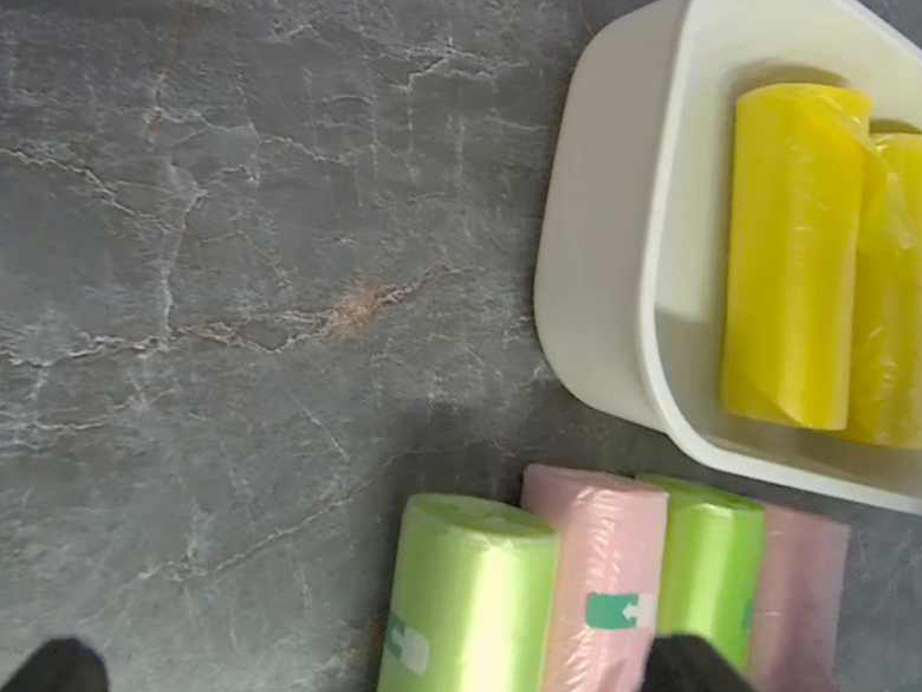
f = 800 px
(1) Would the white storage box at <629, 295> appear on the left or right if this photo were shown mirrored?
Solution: left
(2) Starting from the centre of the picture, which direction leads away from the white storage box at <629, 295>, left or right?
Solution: left
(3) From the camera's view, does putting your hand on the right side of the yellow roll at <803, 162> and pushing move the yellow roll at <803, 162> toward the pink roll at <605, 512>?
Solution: yes
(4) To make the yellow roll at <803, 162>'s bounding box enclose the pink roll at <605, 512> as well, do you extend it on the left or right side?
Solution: left
